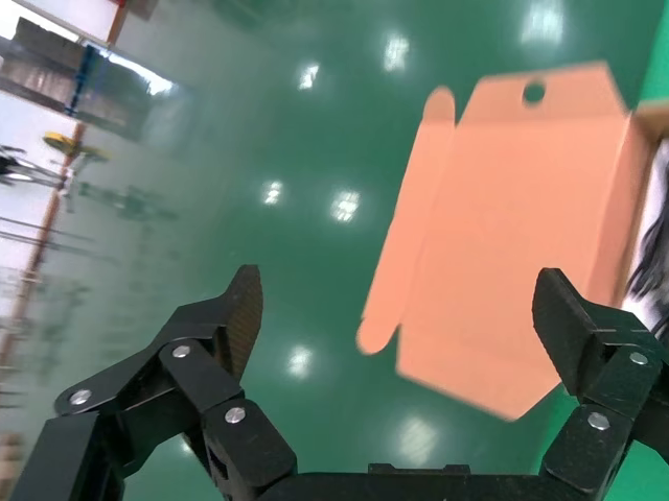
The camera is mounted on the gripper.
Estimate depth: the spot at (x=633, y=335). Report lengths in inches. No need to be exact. Approx. 4 inches.
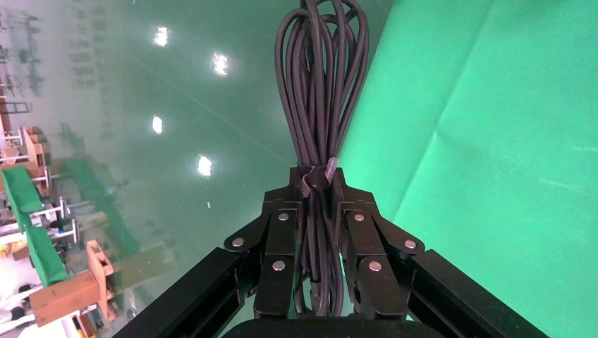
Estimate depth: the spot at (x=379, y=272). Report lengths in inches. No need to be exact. Approx. 4 inches.
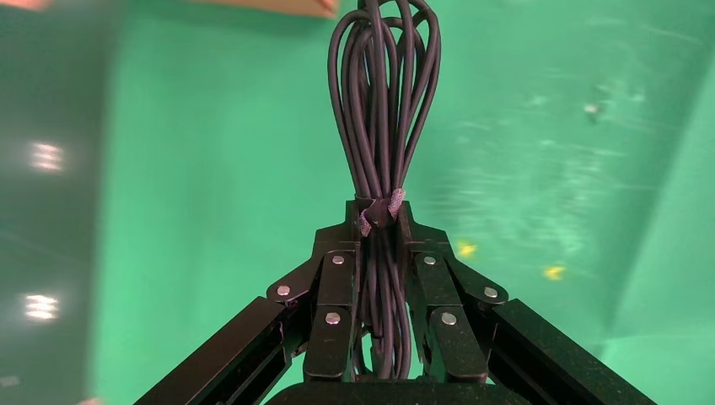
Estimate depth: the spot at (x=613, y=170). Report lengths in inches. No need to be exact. Approx. 10 inches.
